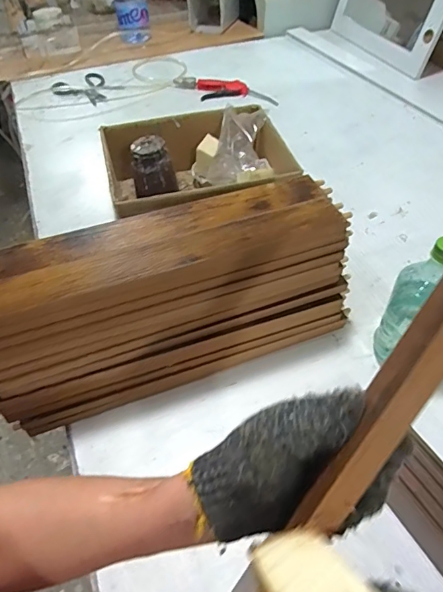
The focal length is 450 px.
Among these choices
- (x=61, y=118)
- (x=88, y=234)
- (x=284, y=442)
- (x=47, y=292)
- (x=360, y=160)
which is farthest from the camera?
(x=61, y=118)

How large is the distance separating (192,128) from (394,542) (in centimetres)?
76.8

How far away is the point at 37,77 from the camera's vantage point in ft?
4.30

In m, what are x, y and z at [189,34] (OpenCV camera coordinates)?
(-0.110, -0.896, 1.543)

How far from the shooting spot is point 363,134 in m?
1.09

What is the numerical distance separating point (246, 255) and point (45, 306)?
228mm

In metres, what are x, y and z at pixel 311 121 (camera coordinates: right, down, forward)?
(0.224, -0.435, 1.125)

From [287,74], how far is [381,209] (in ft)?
1.96

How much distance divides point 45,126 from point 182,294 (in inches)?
33.89

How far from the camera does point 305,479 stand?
28.4 centimetres

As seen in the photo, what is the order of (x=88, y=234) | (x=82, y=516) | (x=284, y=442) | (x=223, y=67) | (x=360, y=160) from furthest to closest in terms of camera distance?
1. (x=223, y=67)
2. (x=360, y=160)
3. (x=88, y=234)
4. (x=82, y=516)
5. (x=284, y=442)

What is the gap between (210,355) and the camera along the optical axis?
0.61 meters

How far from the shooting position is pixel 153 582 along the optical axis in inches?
18.57

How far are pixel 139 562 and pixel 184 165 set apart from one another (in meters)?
0.72

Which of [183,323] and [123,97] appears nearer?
[183,323]

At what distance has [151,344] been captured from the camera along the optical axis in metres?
0.56

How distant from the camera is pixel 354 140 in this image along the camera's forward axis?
1.07 metres

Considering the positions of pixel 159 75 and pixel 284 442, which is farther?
pixel 159 75

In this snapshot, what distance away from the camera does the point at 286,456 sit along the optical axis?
0.27 metres

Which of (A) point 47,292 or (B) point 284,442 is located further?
(A) point 47,292

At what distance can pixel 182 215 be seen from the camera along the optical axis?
55.9cm

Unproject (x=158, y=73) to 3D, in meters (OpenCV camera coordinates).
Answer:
(-0.186, -0.656, 1.327)

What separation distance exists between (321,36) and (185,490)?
156.2 cm
